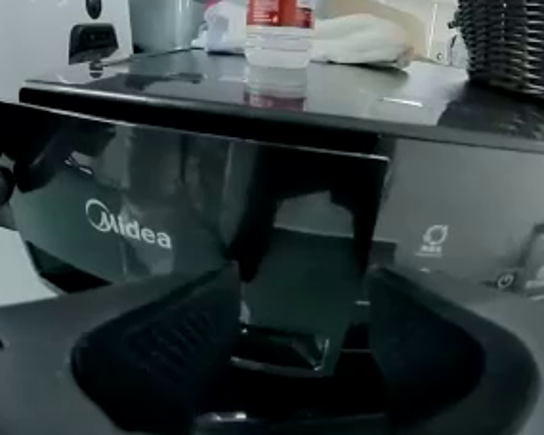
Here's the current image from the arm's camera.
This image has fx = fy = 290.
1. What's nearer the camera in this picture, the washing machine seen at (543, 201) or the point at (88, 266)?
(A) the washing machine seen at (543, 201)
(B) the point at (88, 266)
(A)
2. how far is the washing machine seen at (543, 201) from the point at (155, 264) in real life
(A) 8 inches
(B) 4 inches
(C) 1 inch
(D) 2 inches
(A)
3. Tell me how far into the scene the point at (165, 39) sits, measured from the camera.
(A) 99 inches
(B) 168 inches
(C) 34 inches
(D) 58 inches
(C)
